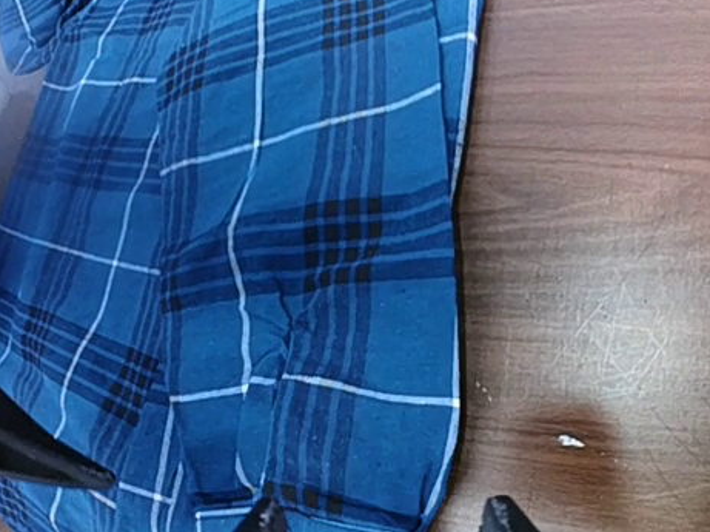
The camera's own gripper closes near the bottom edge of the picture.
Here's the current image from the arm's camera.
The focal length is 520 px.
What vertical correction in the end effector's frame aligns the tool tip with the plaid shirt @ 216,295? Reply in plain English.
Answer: Shift 2.7 cm down.
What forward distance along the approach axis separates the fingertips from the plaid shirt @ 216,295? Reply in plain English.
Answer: Roughly 14.0 cm.
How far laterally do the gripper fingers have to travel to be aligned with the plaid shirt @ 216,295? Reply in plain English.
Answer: Close to 7.5 cm left.
